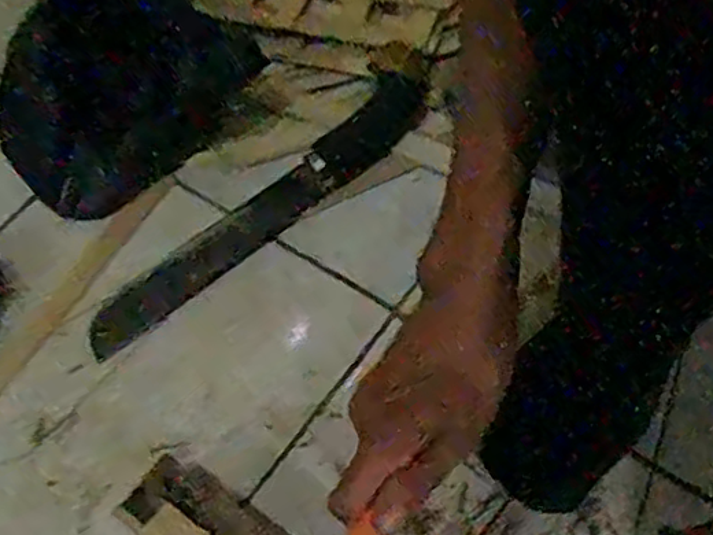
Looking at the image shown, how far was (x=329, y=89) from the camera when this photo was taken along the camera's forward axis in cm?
65.5

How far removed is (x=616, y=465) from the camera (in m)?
0.461

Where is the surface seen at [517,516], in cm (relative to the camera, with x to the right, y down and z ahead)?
(10.1, 15.6, 45.8)

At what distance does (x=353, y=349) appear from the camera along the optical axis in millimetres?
533

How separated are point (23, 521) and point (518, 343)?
13.14 inches

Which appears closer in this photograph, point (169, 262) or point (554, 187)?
point (554, 187)

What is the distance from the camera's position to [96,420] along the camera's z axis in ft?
1.727

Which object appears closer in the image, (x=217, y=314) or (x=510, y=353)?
(x=510, y=353)

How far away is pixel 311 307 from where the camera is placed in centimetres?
55.3

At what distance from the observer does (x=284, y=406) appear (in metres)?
0.518

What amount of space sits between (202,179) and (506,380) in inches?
11.62

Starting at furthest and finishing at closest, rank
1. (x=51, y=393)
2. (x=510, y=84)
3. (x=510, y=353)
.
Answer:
(x=51, y=393), (x=510, y=353), (x=510, y=84)

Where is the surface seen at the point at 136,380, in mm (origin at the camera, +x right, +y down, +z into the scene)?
(-149, 80, 536)

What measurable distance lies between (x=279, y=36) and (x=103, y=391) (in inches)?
13.11

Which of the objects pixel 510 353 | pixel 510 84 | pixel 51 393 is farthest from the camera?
pixel 51 393

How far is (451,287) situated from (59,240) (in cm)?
30.1

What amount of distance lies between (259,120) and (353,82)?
0.270 ft

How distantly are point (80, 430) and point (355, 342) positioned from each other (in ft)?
0.635

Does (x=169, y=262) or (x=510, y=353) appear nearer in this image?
(x=510, y=353)

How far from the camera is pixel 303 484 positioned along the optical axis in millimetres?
491

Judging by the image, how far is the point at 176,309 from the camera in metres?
0.564

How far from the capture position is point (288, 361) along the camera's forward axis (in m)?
0.535

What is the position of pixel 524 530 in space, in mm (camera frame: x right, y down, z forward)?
(105, 163, 454)
